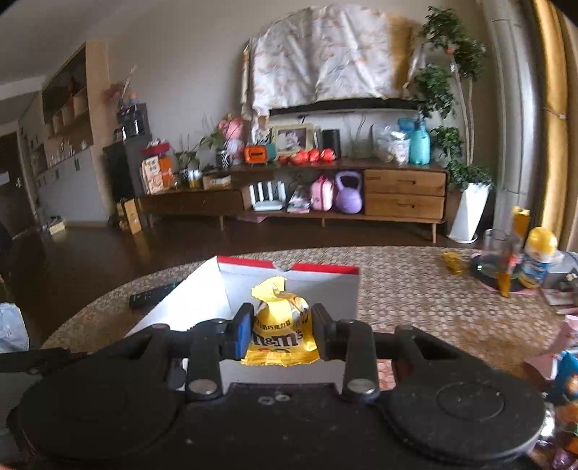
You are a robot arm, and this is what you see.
Prompt: The spot at 211,49 or the spot at 121,249: which one is farther away from the camera? Tell me briefly.
Response: The spot at 121,249, by depth.

Prompt: How much larger is the depth of the spot at 80,173 than that of the spot at 122,256, in feet? Tell me briefly.
Response: Around 1.9 feet, I think.

Prompt: Find the distance between the spot at 63,224 and the camera. (Unit: feet) Tell me briefly.
Response: Roughly 9.9 feet from the viewpoint.

Prompt: I want to know how far the spot at 318,268 is from the camera. (Unit: feet) Tell me briefly.
Response: Depth: 1.1 feet.

Prompt: How far is the spot at 187,175 from where the picture was taken, in feet? Tell me briefly.
Response: Depth: 6.9 feet.

Prompt: How far does the spot at 187,175 sit from the spot at 80,173, in feet? Tell me briefly.
Response: Just about 5.4 feet.

